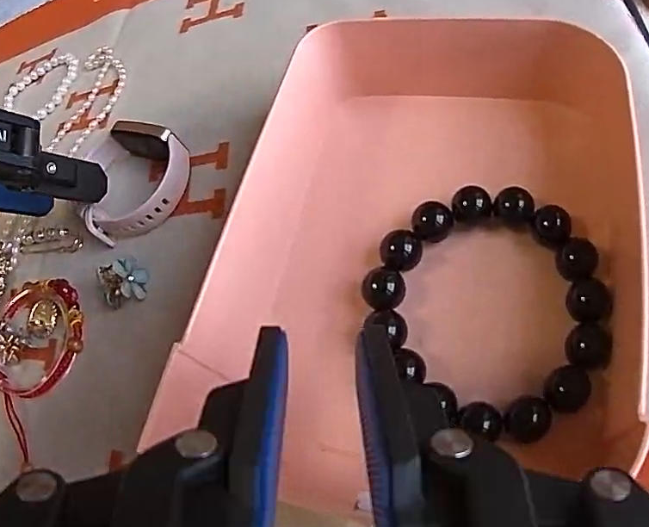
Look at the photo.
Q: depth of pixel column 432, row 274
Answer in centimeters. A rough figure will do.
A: Approx. 19 cm
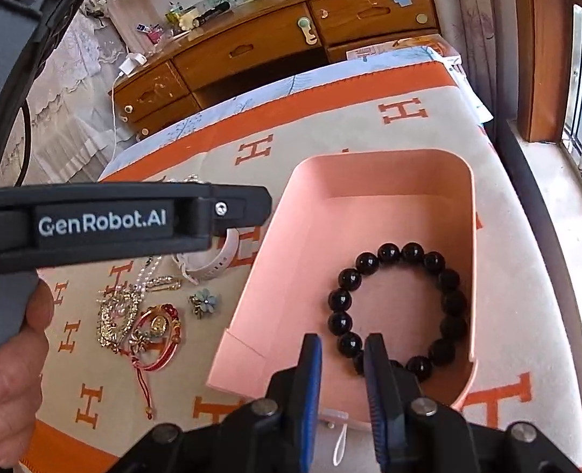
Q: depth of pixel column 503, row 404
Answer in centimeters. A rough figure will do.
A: Approx. 13 cm
